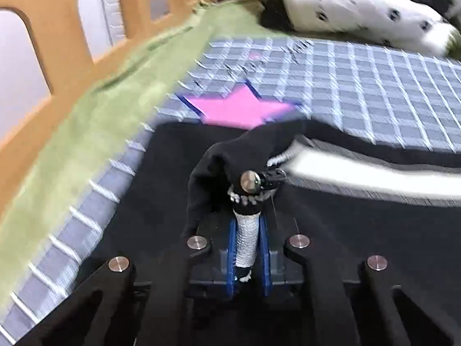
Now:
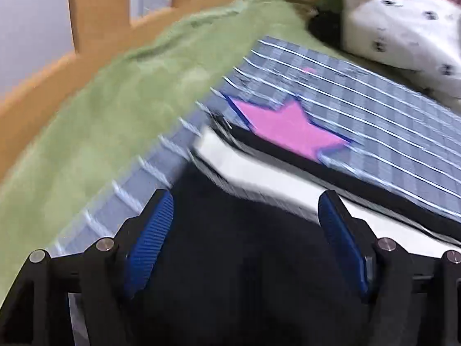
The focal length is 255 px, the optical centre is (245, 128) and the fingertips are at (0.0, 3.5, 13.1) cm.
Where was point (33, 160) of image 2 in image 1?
[30, 182]
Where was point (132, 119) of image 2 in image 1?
[104, 133]
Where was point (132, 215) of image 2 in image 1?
[108, 202]
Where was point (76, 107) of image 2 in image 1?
[59, 136]
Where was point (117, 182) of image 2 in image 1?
[93, 181]
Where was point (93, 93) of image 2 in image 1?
[71, 122]
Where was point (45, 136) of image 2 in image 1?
[38, 162]
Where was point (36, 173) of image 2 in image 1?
[33, 190]
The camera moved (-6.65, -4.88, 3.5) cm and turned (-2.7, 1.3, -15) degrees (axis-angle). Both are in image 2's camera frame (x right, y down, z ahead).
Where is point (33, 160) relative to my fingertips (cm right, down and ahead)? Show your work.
In image 1: (30, 182)
Lens distortion: too large to triangulate
Depth by eye: about 19.1 cm
Right of the camera: about -21.7 cm
Down from the camera: about 3.3 cm
From the fingertips = (right, down, depth) - fingertips = (-21.7, 3.3, 19.1) - (0.0, 3.5, 13.1) = (-21.7, -0.2, 6.0) cm
Would the fingertips close on that exact spot? no
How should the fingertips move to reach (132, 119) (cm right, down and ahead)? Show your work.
In image 1: (104, 133)
Lens distortion: too large to triangulate
Depth by eye: about 28.0 cm
Right of the camera: about -13.3 cm
Down from the camera: about -1.1 cm
From the fingertips = (right, down, depth) - fingertips = (-13.3, -1.1, 28.0) - (0.0, 3.5, 13.1) = (-13.3, -4.6, 14.9) cm
Would the fingertips close on that exact spot? no
